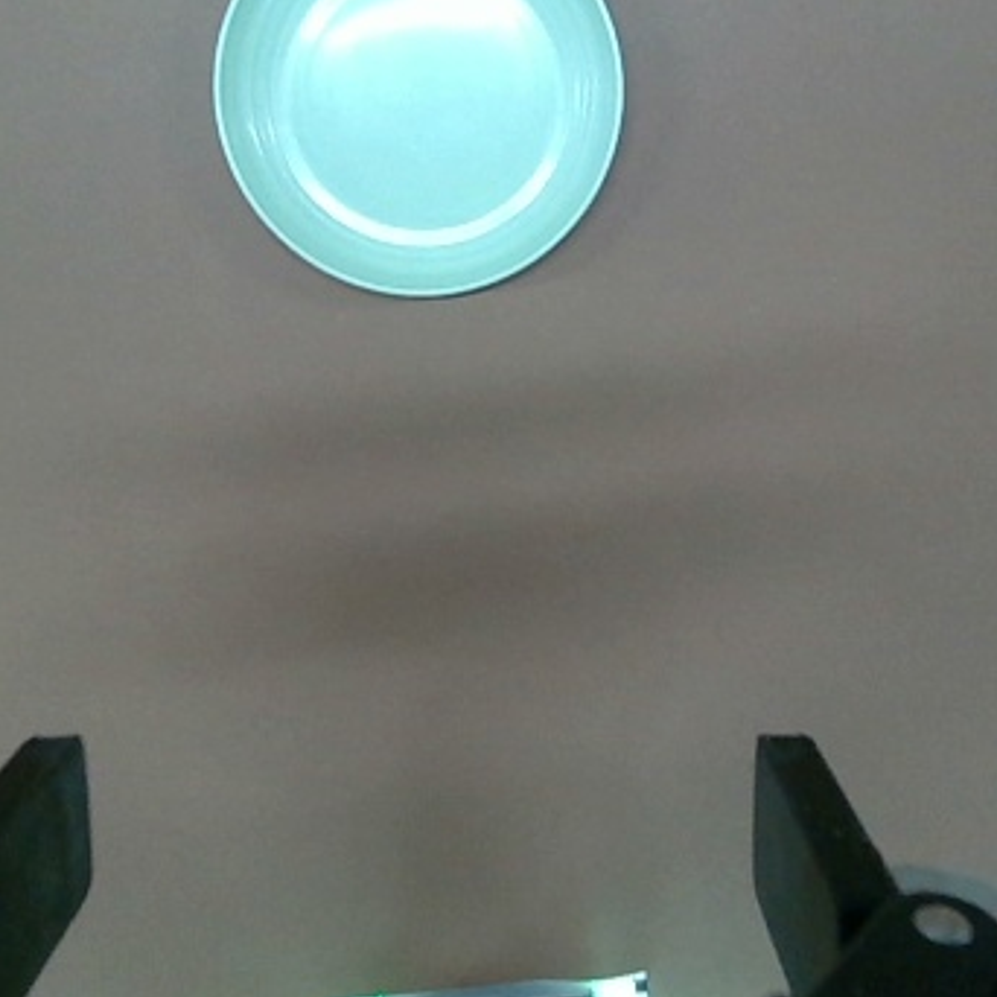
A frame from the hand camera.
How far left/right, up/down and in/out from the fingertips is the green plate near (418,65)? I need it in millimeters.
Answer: left 29 mm, up 160 mm, forward 412 mm
